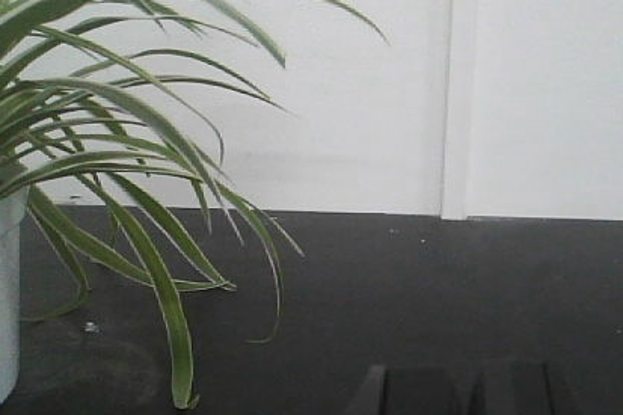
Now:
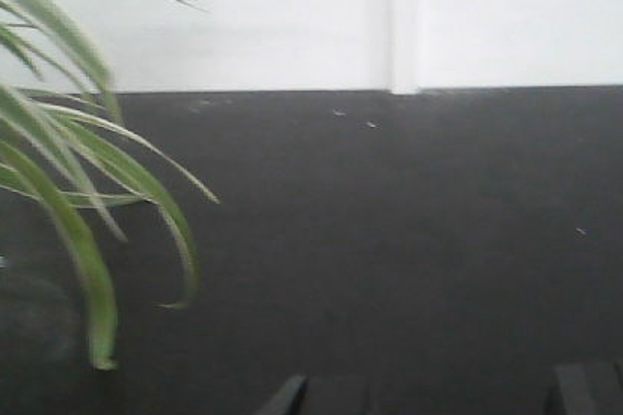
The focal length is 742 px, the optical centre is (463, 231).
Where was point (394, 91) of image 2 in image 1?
[444, 216]
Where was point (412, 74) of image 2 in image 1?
[461, 203]
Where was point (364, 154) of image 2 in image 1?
[417, 262]
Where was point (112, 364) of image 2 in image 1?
[192, 405]
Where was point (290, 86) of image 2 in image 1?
[351, 209]
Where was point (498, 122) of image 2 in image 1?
[539, 244]
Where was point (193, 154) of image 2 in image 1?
[264, 256]
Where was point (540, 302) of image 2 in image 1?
[581, 384]
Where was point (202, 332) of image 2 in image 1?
[270, 390]
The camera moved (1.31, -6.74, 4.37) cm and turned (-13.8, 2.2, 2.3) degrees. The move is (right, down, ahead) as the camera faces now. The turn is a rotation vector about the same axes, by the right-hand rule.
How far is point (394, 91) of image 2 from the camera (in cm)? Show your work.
Same point in image 1: (444, 216)
Lens distortion: small
Without the rotation = (444, 216) rotated by (13.8, -2.2, -2.3) degrees = (410, 34)
Shift in y = 34 - 91 = -57 px
Pixels from centre = 34 - 231 = -197 px
Depth = (focal length * move down - pixels from centre * move ahead) / shift = (742 * (-6.74) - (-197) * 4.37) / (-57) = (-5001.08 - (-860.89)) / (-57) = -4140.19 / (-57) = 72.6 cm
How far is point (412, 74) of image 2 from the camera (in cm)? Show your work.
Same point in image 1: (461, 203)
Lens distortion: small
Without the rotation = (461, 203) rotated by (13.8, -2.2, -2.3) degrees = (427, 19)
Shift in y = 19 - 74 = -55 px
Pixels from centre = 19 - 231 = -212 px
Depth = (focal length * move down - pixels from centre * move ahead) / shift = (742 * (-6.74) - (-212) * 4.37) / (-55) = (-5001.08 - (-926.44)) / (-55) = -4074.64 / (-55) = 74.1 cm
